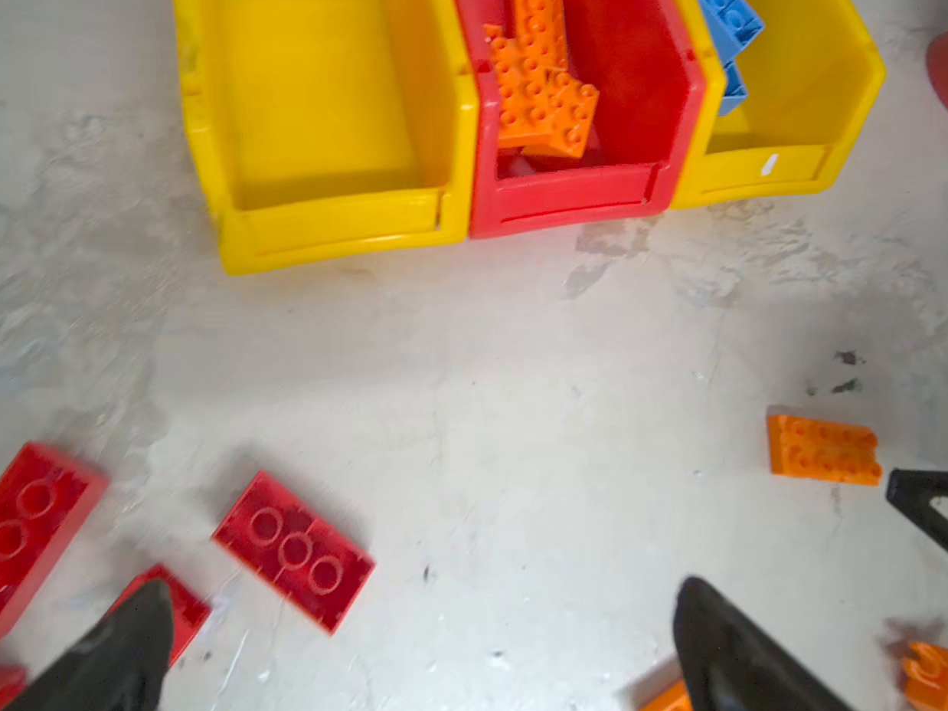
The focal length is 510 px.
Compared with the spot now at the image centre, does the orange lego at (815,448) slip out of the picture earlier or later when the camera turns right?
later
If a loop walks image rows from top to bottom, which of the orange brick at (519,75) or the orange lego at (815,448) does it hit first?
the orange brick
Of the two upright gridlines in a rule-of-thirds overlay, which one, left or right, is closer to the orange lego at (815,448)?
right
